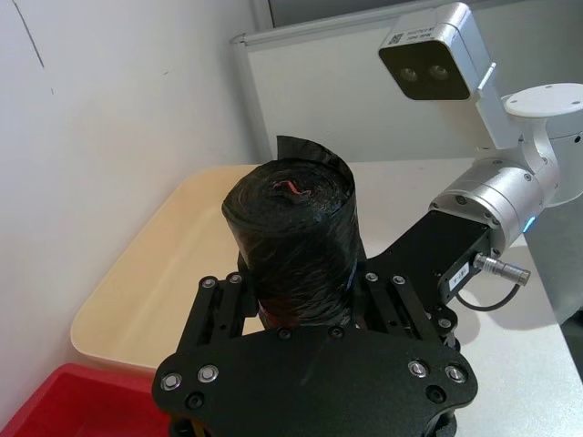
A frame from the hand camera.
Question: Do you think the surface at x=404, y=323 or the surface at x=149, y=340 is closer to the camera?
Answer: surface at x=404, y=323

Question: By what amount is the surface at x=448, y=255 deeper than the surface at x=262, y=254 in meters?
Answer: 0.061

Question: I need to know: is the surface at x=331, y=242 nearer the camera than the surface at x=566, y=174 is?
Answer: yes

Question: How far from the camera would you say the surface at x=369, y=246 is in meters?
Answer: 0.522

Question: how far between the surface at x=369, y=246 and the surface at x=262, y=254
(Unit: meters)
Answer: 0.397

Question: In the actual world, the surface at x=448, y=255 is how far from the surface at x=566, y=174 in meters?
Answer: 0.131

